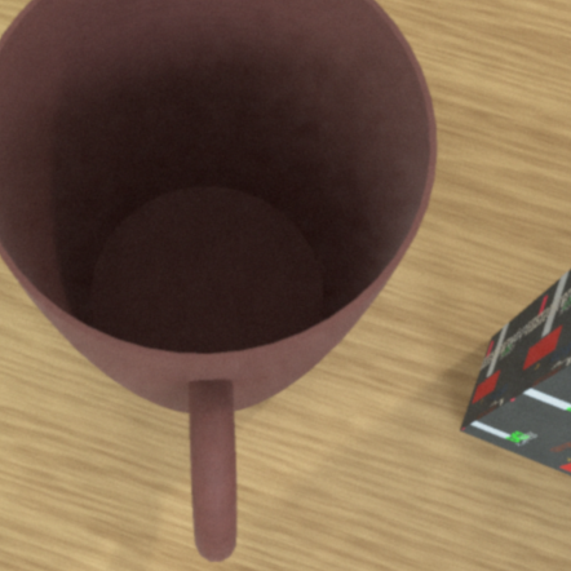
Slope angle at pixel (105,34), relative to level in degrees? 88
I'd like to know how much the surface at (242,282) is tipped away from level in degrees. 0
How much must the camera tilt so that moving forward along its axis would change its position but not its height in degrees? 73
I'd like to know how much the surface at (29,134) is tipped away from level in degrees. 87
